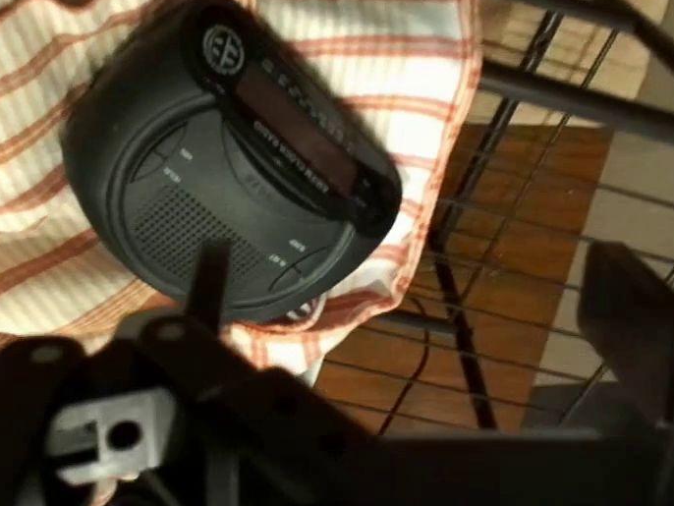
Prompt: If the camera were level and pointing due north, would the black alarm clock be toward the east or west?
a. east
b. west
Response: b.

Prompt: Suppose a camera move to centre the black alarm clock is too small. Which side of centre will the black alarm clock still be on, left or right?
a. left
b. right
Response: a.

